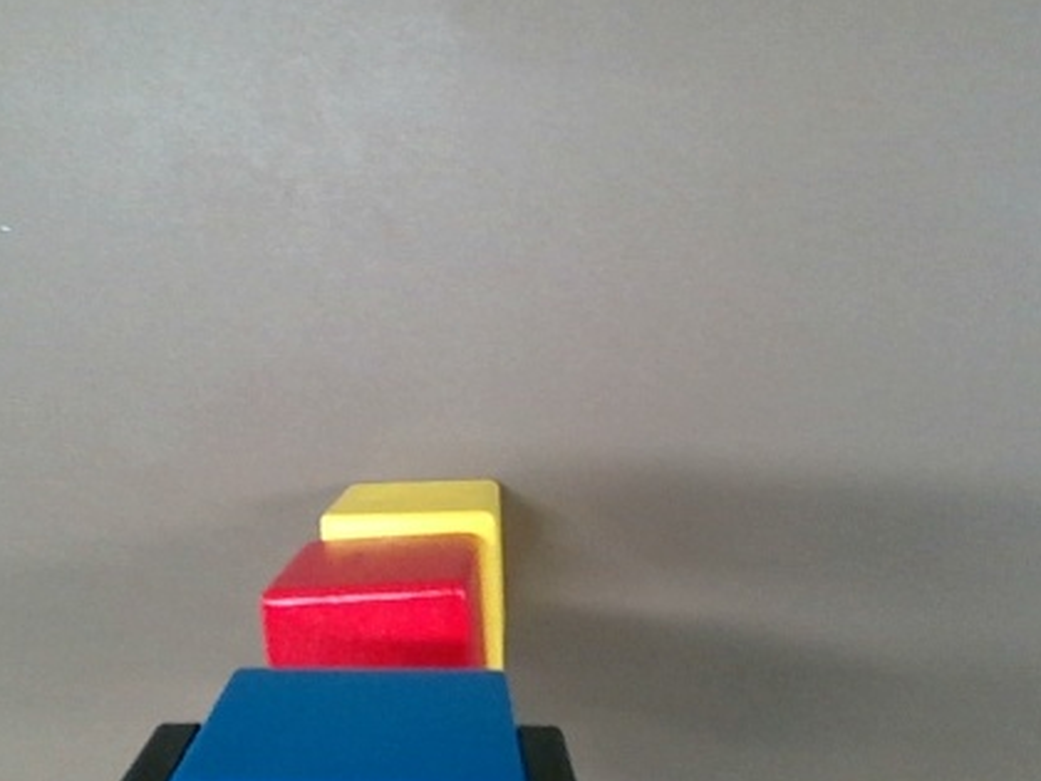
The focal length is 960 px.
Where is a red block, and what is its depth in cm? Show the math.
Pixel: (375, 601)
Edge pixels: (261, 601), (477, 601)
Apparent size = 477 - 261 = 216 px
True size ≈ 5.1 cm
Distance from the camera = focal length × true size / apparent size = 960 × 5.1 / 216 = 22.7 cm
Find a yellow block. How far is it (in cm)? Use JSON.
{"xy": [407, 507], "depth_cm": 27.9}
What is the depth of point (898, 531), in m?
0.304
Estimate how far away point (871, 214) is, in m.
0.292
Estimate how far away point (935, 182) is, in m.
0.288
